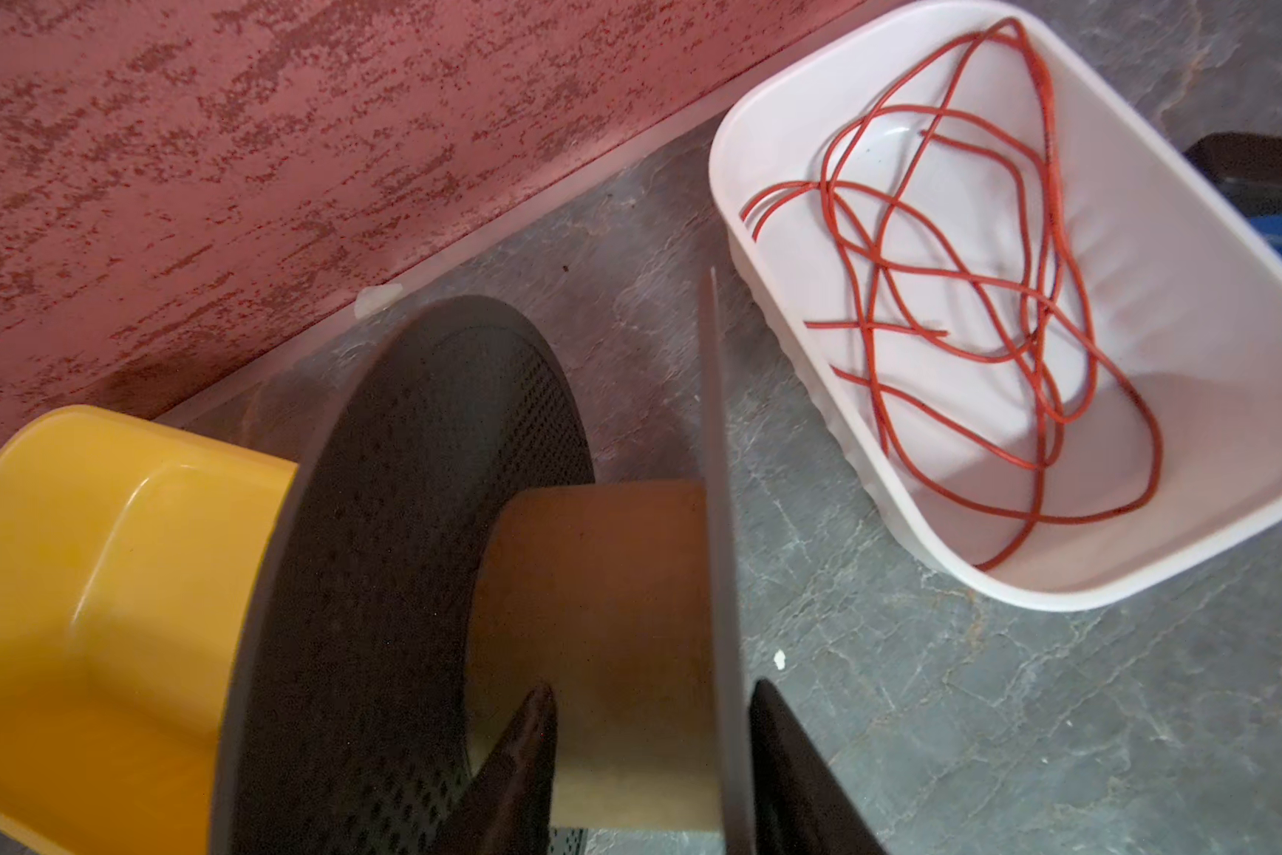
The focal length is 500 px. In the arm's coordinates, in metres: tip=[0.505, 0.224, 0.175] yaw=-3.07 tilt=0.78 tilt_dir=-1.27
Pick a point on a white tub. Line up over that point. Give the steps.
White tub: at (1209, 345)
Spot straight below the gripper: (712, 637)
Error right in the picture ≈ 0.213 m
Error up in the picture ≈ 0.109 m
Picture right, in the arm's axes = (cos(yaw), sin(yaw)) = (cos(-3.07), sin(-3.07)) = (-0.997, -0.072)
Picture up, in the arm's axes = (-sin(yaw), cos(yaw)) = (0.072, -0.997)
Move = error right * picture right + error up * picture up = 0.213 * (-0.997, -0.072) + 0.109 * (0.072, -0.997) = (-0.205, -0.124) m
New position = tip + move = (0.505, 0.224) + (-0.205, -0.124) = (0.300, 0.100) m
Length of the move = sqrt((-0.205)^2 + (-0.124)^2) = 0.240 m
Lined up to begin with (within 0.02 m)? 0.240 >= 0.02, so no
